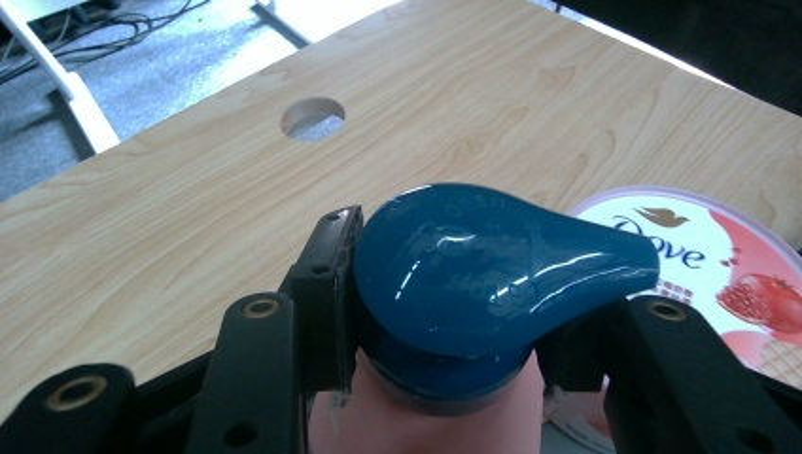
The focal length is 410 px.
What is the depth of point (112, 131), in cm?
122.3
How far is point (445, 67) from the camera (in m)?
0.34
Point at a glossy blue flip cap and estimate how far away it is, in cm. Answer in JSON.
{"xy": [479, 267], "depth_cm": 6.9}
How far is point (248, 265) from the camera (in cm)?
24.2
